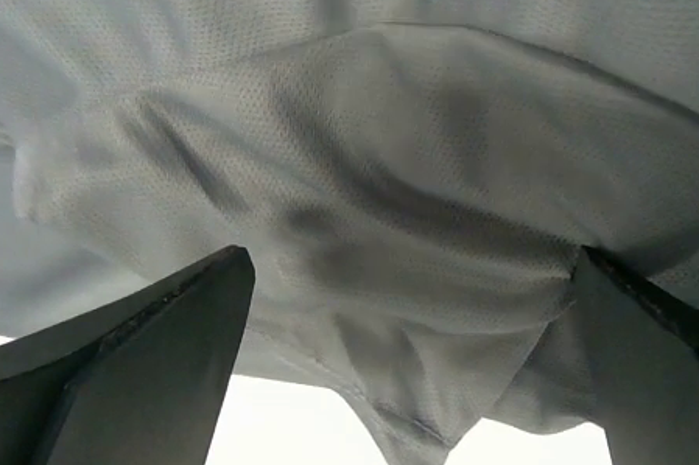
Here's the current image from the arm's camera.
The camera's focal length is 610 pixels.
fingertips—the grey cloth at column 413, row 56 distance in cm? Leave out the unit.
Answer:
5.0
